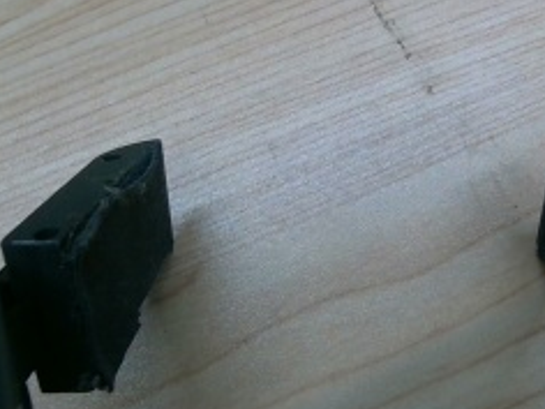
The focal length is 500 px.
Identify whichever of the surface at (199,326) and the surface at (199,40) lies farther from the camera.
the surface at (199,40)
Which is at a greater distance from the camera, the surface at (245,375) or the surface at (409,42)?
the surface at (409,42)
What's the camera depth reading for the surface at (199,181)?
10.8 centimetres
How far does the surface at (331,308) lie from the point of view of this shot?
9.5 centimetres
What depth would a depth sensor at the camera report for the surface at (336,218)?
10.2 centimetres
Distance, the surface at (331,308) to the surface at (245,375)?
1.9 centimetres
